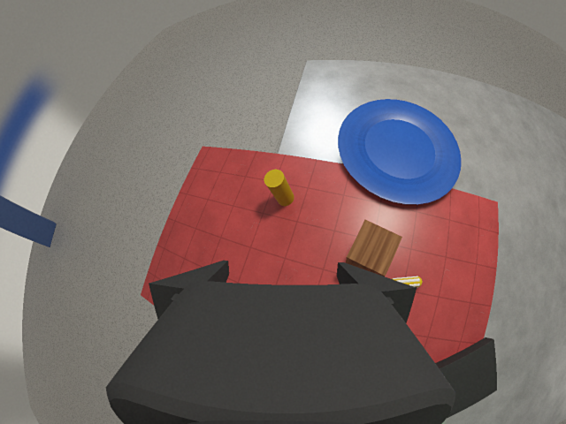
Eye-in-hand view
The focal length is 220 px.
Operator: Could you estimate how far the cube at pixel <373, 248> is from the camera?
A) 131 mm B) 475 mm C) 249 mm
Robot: C
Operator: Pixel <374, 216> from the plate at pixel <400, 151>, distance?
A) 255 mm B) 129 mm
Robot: B
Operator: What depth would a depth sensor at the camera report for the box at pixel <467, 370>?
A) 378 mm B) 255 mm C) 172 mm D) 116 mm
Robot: C
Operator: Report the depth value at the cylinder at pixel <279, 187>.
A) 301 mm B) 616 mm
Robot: A
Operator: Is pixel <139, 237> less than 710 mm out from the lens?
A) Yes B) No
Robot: B
